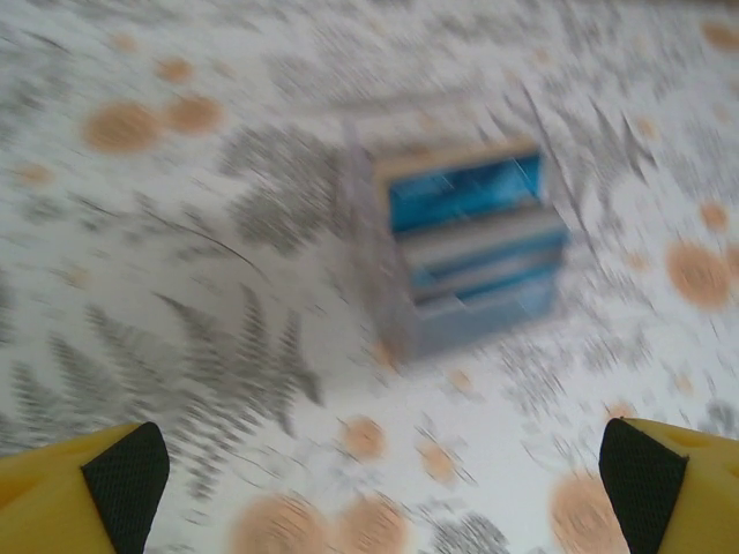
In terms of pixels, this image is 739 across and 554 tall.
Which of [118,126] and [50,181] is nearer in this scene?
[50,181]

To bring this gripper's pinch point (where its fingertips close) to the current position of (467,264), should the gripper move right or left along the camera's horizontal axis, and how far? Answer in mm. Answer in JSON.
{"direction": "right", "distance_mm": 40}

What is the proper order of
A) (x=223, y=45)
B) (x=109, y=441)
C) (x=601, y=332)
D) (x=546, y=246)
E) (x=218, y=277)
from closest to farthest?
1. (x=109, y=441)
2. (x=546, y=246)
3. (x=218, y=277)
4. (x=601, y=332)
5. (x=223, y=45)

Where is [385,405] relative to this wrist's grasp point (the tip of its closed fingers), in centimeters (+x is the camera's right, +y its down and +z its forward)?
(0.4, 2.8, 12.7)

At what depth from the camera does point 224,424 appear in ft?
0.672

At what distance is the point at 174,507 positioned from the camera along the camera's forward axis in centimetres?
18.8

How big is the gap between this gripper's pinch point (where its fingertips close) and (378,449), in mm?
127

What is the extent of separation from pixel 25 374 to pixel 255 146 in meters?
0.166

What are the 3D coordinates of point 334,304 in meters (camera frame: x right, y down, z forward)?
(-0.021, 0.014, 0.238)

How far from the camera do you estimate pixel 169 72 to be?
28.3cm

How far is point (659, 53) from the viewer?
0.378m

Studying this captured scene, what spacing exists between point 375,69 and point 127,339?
0.771 ft

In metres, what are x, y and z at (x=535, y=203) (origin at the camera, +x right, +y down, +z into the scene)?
(0.079, -0.036, 0.219)

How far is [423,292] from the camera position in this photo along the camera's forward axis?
0.644 feet

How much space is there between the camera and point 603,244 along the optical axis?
0.284 metres

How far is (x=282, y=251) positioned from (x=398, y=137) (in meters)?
0.111

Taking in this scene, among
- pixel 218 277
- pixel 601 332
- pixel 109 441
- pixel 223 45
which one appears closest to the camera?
pixel 109 441

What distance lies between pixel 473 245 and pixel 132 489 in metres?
0.158

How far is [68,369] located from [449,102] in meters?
0.276

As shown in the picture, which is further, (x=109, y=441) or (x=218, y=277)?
(x=218, y=277)

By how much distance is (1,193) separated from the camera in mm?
233

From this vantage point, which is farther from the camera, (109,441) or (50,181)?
(50,181)

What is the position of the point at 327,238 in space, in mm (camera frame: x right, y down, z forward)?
(-26, -22, 253)

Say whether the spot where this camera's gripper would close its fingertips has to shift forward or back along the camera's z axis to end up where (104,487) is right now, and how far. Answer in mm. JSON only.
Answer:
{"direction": "back", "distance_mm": 19}

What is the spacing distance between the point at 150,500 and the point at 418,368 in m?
0.157

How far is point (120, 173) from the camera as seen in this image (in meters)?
0.248

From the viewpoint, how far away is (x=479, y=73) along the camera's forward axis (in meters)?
0.330
